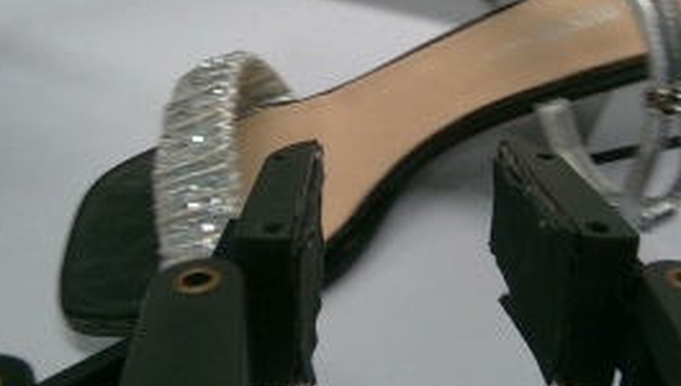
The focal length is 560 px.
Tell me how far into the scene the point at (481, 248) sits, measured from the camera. ~0.194 m.
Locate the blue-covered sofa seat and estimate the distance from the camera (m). No blue-covered sofa seat visible.
